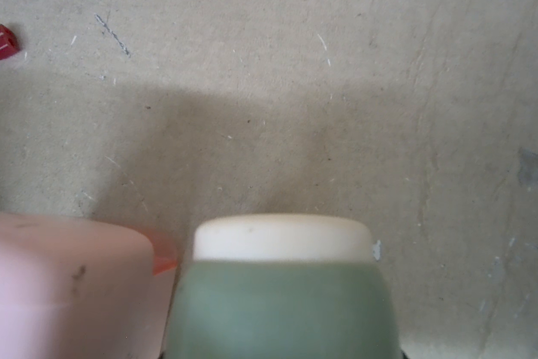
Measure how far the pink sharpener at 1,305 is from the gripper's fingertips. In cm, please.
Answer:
Approximately 7.3 centimetres.
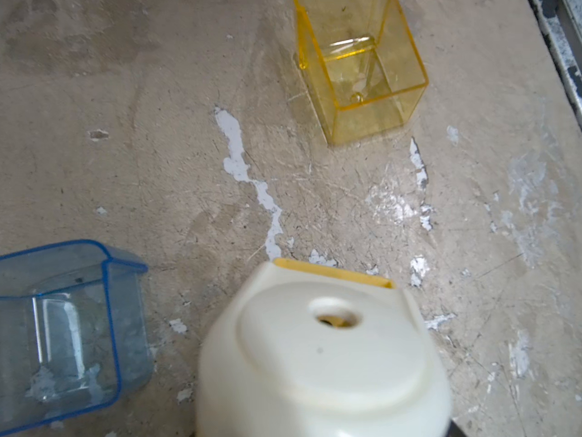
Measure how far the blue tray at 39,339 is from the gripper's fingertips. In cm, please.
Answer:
Approximately 13.4 centimetres.
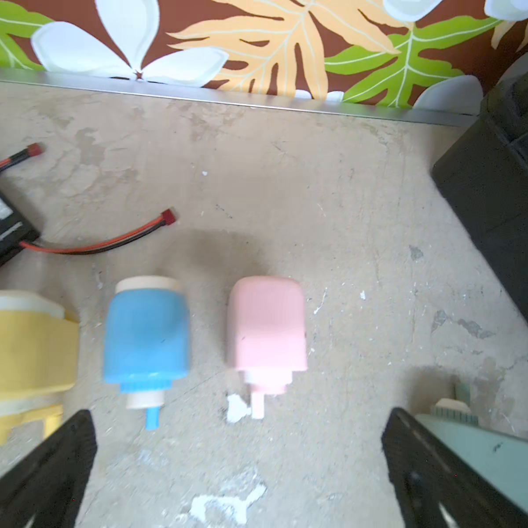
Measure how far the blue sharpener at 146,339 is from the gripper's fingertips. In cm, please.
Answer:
Approximately 11.2 centimetres.
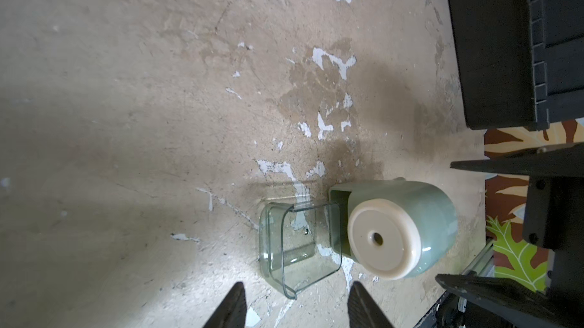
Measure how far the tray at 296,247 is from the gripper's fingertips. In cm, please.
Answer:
Approximately 7.9 centimetres.
